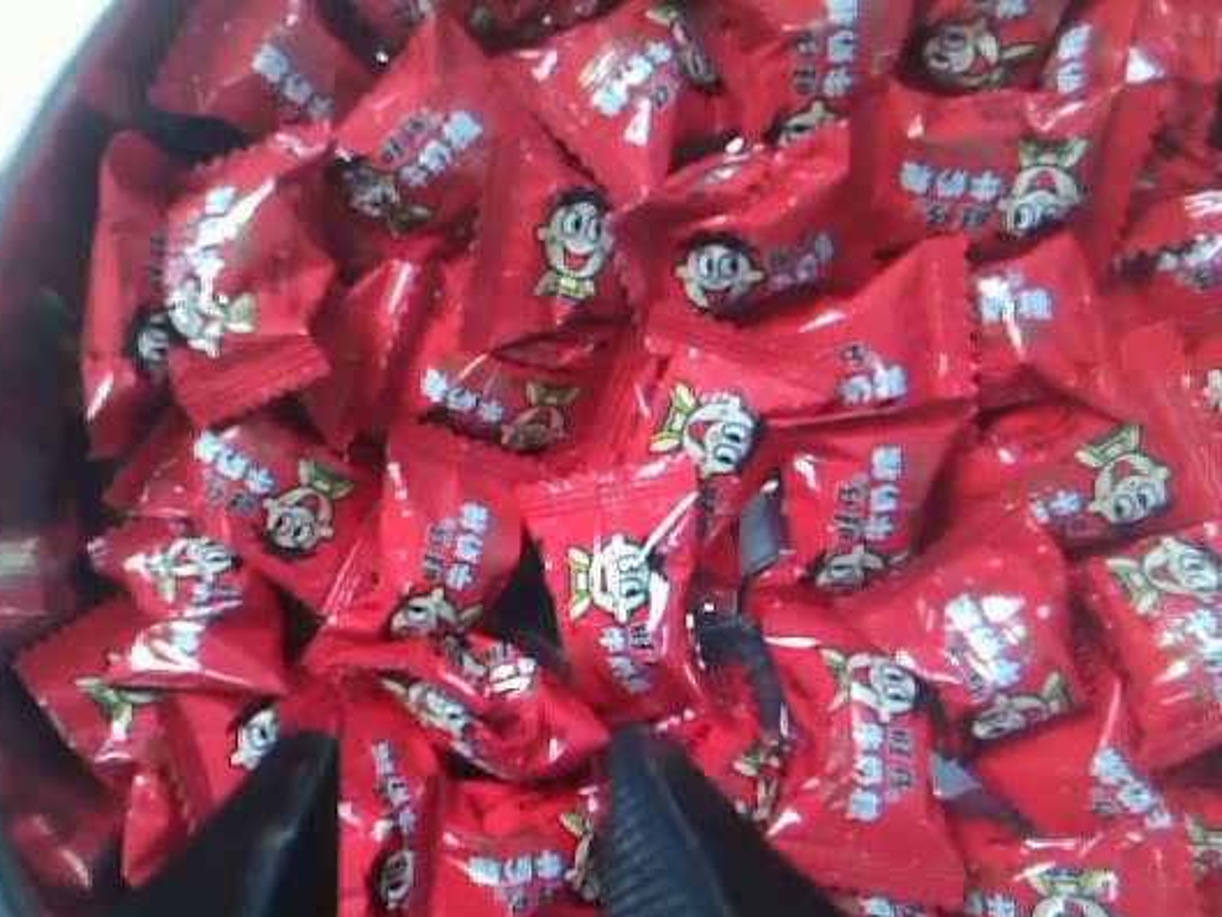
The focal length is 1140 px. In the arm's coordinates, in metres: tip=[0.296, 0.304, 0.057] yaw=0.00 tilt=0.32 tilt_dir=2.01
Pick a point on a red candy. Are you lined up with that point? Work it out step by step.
Red candy: pixel (1153, 590)
Going straight down, the gripper lands at: (514, 697)
Offset right in the image ≈ 0.091 m
Offset up in the image ≈ 0.019 m
Image right, in the arm's axes = (cos(yaw), sin(yaw)) = (cos(0.00), sin(0.00)) = (1.000, 0.000)
Image up, in the arm's axes = (-sin(yaw), cos(yaw)) = (0.000, 1.000)
Move = offset right × image right + offset up × image up = 0.091 × (1.000, 0.000) + 0.019 × (0.000, 1.000) = (0.091, 0.019) m
New position = tip + move = (0.296, 0.304) + (0.091, 0.019) = (0.387, 0.323) m
Distance to move = √(0.091² + 0.019²) = 0.093 m
Lined up (within 0.02 m)? 0.093 ≥ 0.02, so no
